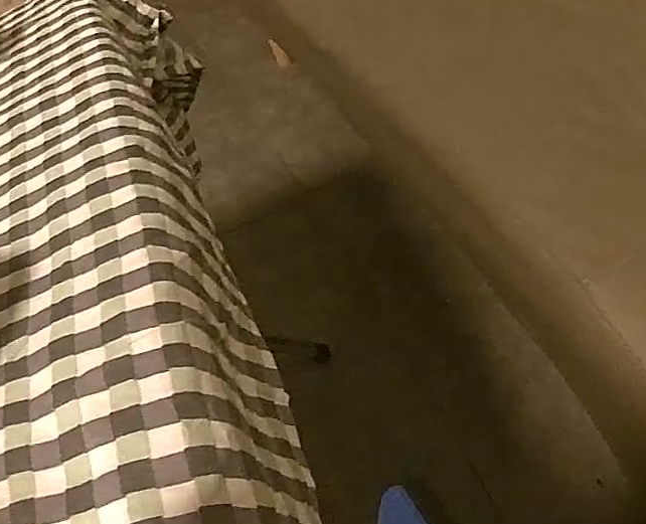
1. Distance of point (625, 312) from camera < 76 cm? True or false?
True.
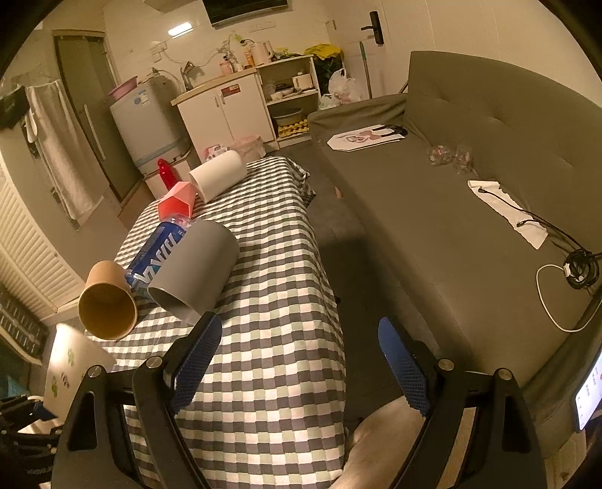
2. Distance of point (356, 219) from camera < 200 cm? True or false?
True.
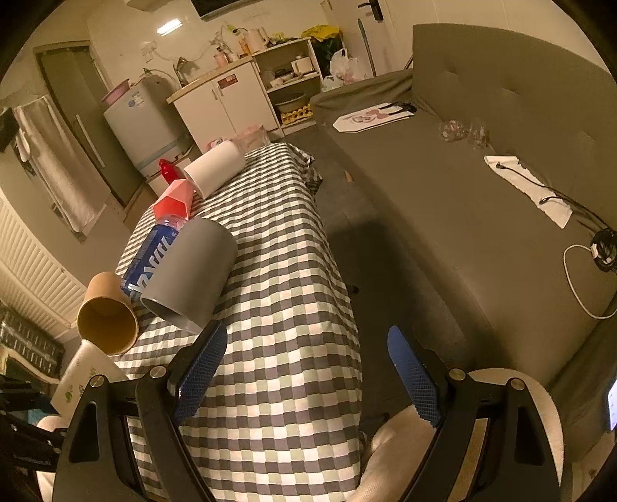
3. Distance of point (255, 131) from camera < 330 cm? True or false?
True.
